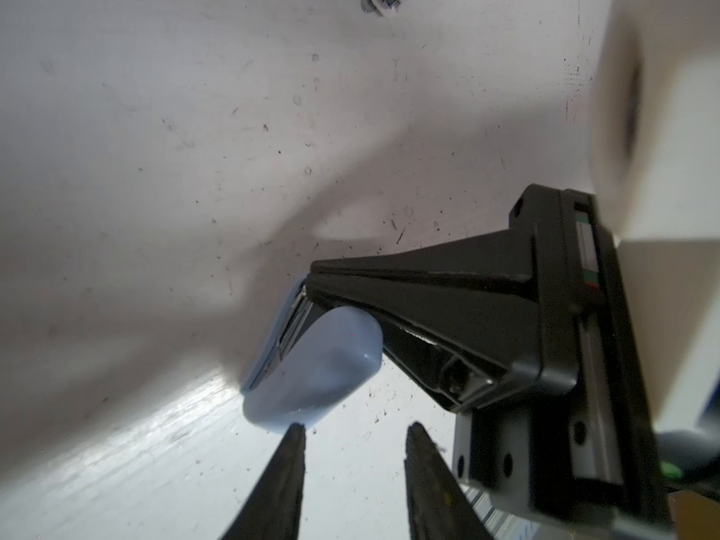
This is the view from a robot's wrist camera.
From this vantage point, how far off is point column 184, row 438?
Answer: 12.2cm
As seen in the photo, which lies farther from the camera: point column 462, row 261 or point column 433, row 393?
Answer: point column 433, row 393
What distance separates point column 346, row 467 from the camera?
Answer: 17.5cm
How much distance separates the camera from point column 165, row 105?
Answer: 10.6cm
what depth is point column 43, row 204 at
Answer: 9.0cm
Please tell me the depth of point column 69, row 270 as seen from the camera.
Answer: 9.5cm
What is the distance between point column 165, row 105 and point column 184, row 438, measured point to point?
Answer: 11.7cm
